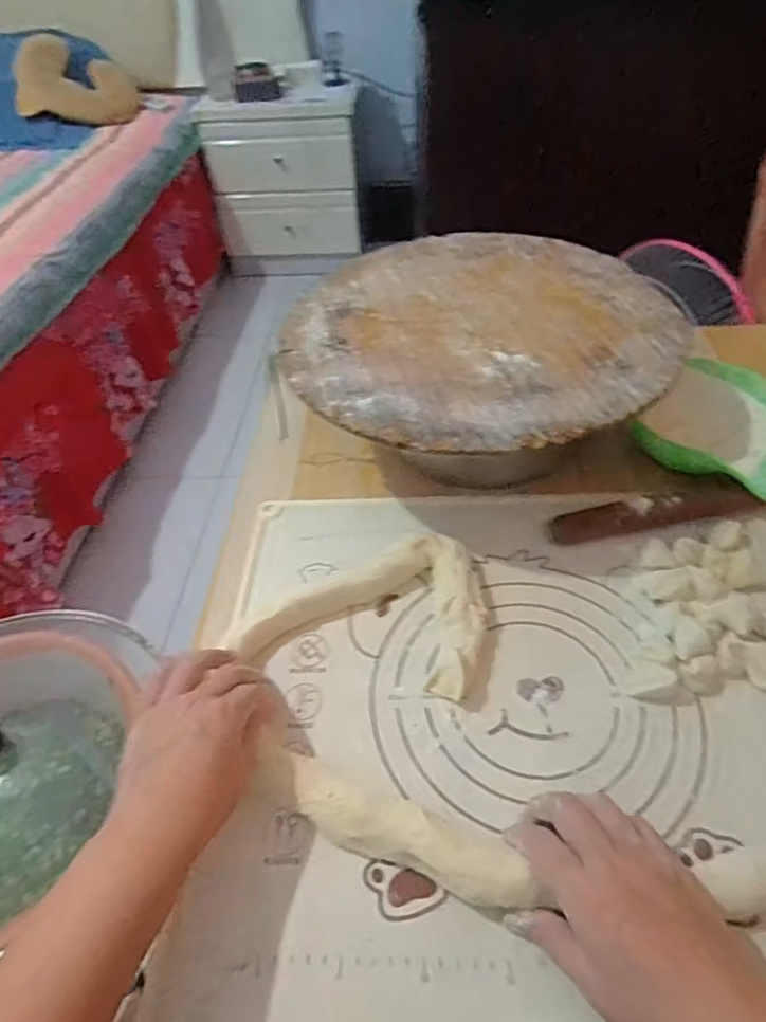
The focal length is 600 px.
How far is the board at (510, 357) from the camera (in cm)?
56.0
